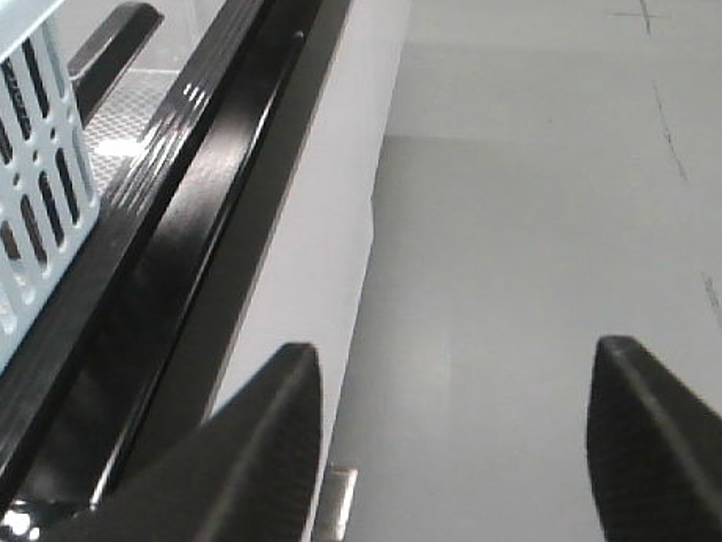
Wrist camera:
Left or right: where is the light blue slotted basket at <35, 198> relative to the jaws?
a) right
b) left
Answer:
b)
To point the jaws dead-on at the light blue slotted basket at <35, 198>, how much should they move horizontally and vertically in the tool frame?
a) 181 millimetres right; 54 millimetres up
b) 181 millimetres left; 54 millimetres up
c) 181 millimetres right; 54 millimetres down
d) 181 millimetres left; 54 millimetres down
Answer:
d)
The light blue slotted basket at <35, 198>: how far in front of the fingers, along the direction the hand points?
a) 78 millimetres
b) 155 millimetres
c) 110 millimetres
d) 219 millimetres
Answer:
d)
